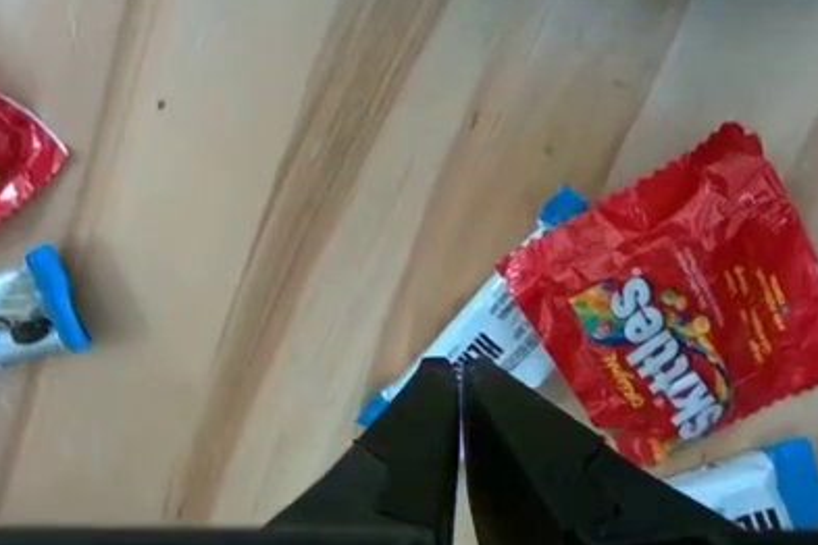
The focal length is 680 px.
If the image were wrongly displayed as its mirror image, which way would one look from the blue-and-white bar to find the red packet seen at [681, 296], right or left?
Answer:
left
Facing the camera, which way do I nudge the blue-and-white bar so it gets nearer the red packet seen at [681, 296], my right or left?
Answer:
left
